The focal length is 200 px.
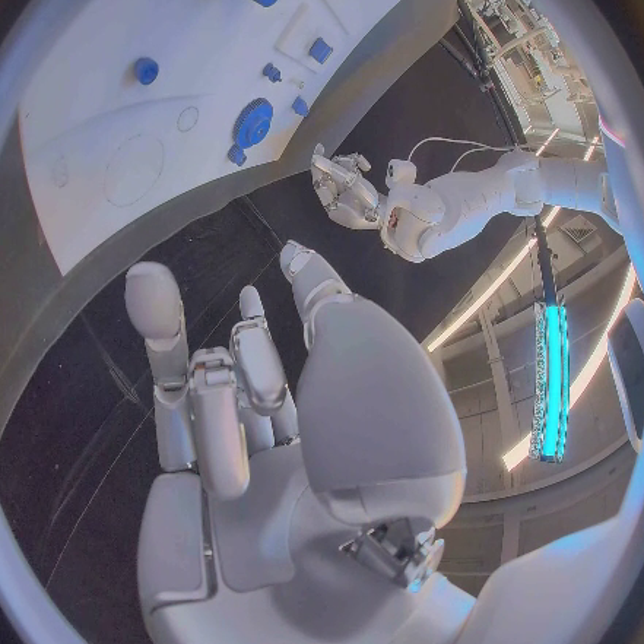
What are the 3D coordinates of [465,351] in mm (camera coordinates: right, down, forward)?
(1885, 296, 2192)

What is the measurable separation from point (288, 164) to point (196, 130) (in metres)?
0.341

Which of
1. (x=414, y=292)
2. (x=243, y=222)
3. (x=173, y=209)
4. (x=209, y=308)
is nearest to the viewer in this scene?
(x=173, y=209)

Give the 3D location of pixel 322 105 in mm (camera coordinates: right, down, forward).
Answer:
(6, -348, 305)

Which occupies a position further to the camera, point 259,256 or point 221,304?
point 259,256

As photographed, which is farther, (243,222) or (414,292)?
(414,292)

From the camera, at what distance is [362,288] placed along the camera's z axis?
112.3cm

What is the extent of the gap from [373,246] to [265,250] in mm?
581

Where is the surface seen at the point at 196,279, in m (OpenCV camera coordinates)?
(-0.505, -0.140, 0.685)

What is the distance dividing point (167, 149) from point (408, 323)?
4.142 ft

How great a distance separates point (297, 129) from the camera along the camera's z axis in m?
0.317

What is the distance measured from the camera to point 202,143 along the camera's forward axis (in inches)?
6.20

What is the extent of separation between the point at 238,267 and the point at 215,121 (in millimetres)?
731

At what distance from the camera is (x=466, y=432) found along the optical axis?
84.86 inches

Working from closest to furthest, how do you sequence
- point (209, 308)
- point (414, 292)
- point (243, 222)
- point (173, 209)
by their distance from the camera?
point (173, 209) → point (209, 308) → point (243, 222) → point (414, 292)

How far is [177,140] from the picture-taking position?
0.410 ft

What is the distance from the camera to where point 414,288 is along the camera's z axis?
1107 millimetres

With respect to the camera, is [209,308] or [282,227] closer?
[209,308]

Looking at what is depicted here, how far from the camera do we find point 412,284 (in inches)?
43.31

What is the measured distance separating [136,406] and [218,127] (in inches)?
26.99

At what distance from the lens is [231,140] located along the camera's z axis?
0.645ft

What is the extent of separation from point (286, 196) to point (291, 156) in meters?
0.591

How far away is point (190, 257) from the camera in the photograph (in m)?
0.677
